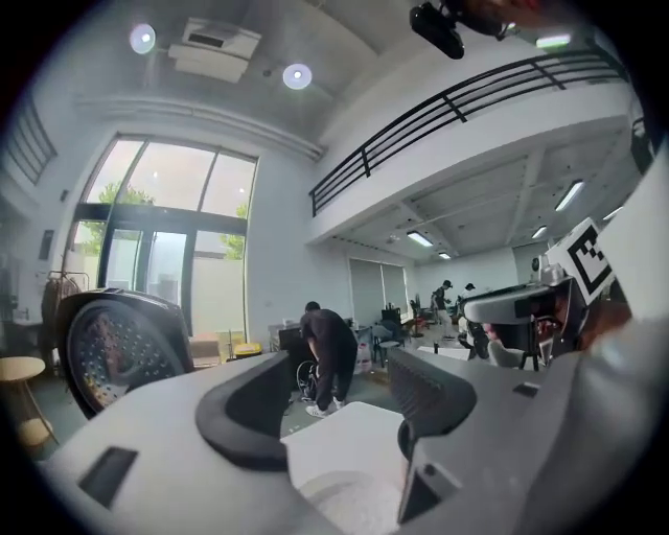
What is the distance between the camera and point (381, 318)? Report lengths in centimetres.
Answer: 447.7 centimetres.
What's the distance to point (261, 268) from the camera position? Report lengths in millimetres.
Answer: 2611 millimetres.
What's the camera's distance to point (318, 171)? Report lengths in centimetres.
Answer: 356.2 centimetres.
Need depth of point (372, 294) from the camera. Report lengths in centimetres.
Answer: 439.7 centimetres.
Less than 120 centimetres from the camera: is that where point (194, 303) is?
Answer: No.
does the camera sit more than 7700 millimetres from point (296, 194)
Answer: No.
